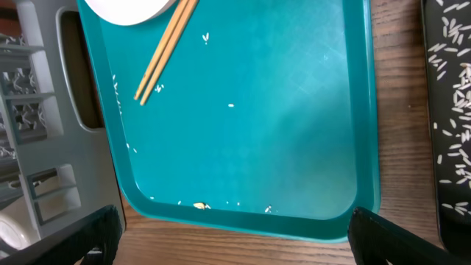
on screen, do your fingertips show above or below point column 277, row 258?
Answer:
above
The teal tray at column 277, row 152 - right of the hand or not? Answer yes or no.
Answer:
yes
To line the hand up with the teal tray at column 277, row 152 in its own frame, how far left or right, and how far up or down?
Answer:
right: 0.040 meters, down: 0.039 meters
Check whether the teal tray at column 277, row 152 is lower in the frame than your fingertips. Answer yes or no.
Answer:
no
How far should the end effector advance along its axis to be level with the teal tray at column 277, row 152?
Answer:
0.124 meters
